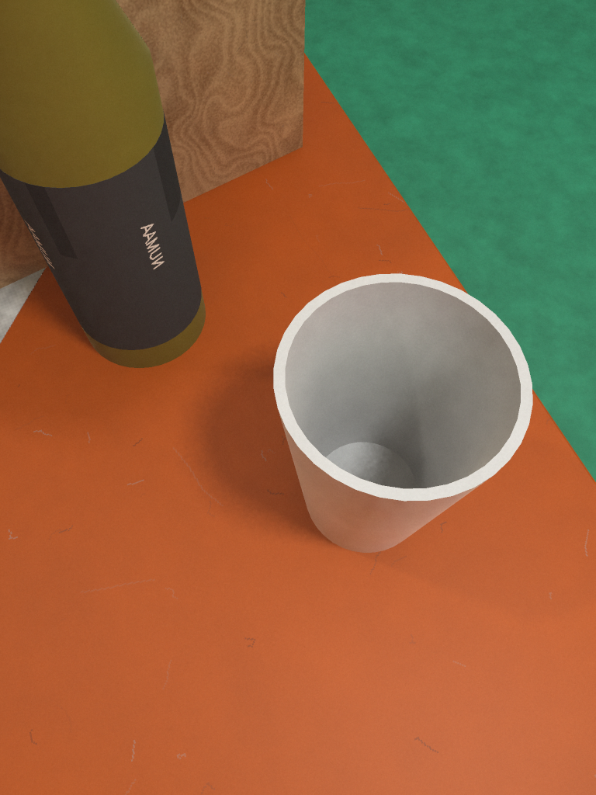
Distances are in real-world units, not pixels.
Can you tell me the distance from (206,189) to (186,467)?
15.0 centimetres

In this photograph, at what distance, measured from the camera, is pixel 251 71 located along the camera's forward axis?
274mm

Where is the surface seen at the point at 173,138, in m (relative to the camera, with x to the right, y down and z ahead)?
(-0.056, -0.117, 0.278)

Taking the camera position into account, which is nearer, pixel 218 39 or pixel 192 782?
pixel 192 782

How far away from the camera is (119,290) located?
21.9cm

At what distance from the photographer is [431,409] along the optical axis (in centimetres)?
21.0

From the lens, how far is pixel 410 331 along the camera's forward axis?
0.188 m

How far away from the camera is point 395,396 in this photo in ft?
0.714

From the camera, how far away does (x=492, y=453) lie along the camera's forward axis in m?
0.159

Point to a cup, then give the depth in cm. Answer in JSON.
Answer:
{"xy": [396, 404], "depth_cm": 22.1}

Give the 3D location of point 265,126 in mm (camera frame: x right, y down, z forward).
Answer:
(-16, -134, 304)

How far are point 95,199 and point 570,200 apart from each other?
59.98 inches

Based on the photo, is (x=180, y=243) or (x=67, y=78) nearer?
(x=67, y=78)

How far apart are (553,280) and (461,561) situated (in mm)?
1274

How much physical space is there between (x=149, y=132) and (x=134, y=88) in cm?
1.4

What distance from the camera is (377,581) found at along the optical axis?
22.7cm

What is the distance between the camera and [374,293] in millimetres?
175

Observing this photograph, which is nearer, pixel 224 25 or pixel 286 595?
pixel 286 595
